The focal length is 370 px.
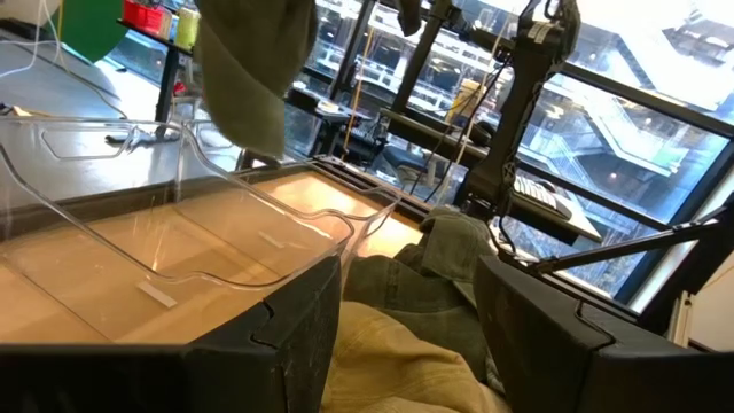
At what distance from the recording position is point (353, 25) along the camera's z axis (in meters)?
3.36

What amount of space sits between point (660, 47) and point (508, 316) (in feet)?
11.78

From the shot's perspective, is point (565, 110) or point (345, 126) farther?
point (565, 110)

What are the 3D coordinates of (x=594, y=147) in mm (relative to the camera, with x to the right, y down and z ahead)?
(1827, -512, 2999)

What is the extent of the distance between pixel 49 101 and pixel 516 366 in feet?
12.11

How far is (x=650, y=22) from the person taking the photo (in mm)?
2689

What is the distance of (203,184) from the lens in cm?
47.4

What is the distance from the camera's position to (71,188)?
1.244 ft

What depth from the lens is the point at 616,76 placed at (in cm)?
283.9

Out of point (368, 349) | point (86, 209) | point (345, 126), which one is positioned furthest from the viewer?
point (345, 126)

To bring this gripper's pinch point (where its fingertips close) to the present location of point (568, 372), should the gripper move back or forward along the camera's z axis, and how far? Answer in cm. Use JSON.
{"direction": "back", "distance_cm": 4.9}

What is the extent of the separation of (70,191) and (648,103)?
3.55 m

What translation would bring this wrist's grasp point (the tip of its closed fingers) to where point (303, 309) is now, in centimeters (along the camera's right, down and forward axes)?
(-2.3, 0.1, -3.6)

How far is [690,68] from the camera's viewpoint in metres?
2.70

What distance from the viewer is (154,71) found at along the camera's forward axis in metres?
3.63

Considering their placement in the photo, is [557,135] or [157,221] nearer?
[157,221]

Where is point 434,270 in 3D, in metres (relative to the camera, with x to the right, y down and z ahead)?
(0.072, 0.068, 0.420)

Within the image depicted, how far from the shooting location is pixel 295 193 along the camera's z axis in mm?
667

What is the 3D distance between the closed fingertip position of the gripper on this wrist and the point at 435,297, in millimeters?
322

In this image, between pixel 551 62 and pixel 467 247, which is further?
pixel 551 62

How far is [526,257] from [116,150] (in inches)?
28.50

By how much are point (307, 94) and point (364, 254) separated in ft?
5.81

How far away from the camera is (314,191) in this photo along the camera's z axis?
2.355 feet

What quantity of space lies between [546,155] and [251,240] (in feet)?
10.28

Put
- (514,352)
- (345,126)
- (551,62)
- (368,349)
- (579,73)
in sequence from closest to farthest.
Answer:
(514,352), (368,349), (551,62), (345,126), (579,73)

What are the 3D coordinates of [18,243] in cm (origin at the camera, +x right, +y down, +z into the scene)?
(-30.2, 2.9, 31.5)

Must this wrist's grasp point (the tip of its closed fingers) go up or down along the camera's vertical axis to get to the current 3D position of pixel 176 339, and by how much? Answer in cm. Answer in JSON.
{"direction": "down", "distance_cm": 8.3}
